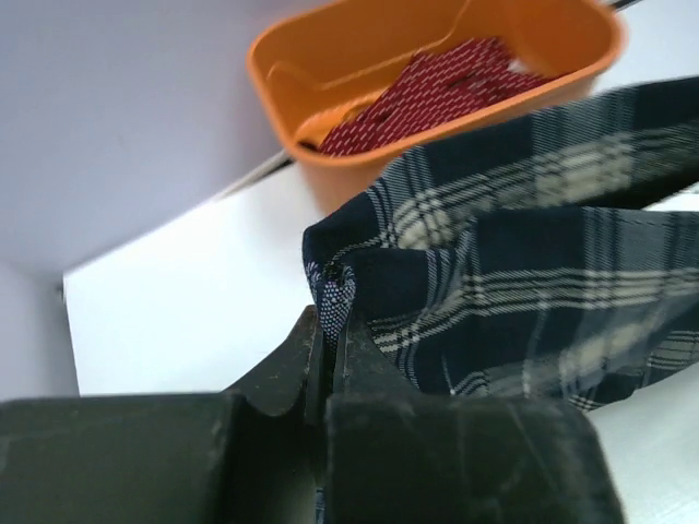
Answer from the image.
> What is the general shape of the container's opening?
Rectangular with rounded corners
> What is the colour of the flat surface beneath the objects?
White
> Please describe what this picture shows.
A dark gripper holds a plaid cloth above a white surface, with an orange container holding a red patterned cloth behind it.
> Kindly provide the distance between the spot at pixel (33, 477) and the cloth near (513, 262).
168 millimeters
